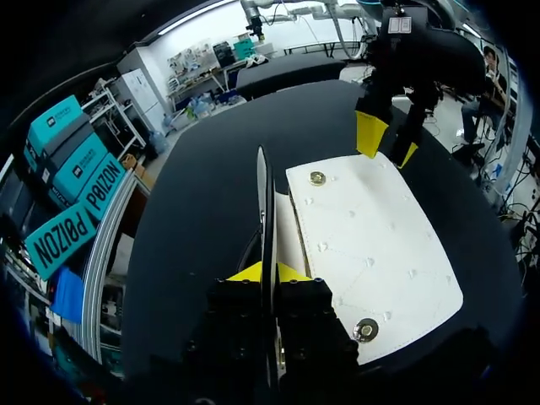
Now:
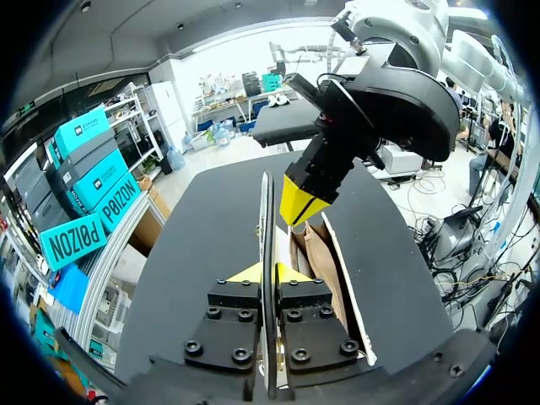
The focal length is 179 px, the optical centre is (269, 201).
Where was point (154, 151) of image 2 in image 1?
[136, 139]
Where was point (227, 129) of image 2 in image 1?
[206, 102]
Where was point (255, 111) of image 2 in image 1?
[232, 80]
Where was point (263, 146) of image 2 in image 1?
[249, 100]
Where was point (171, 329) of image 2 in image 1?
[176, 312]
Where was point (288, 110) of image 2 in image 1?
[269, 65]
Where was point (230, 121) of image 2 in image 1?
[208, 94]
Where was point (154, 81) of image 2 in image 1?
[124, 72]
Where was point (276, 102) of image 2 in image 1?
[254, 62]
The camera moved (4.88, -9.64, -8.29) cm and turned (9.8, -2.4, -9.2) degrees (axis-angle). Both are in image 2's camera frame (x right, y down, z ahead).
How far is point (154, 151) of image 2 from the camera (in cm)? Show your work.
In image 1: (136, 139)
Lens distortion: too large to triangulate
Estimated depth ~ 311.7 cm
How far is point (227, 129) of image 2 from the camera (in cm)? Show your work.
In image 1: (206, 102)
Lens distortion: too large to triangulate
Estimated depth ~ 378.6 cm
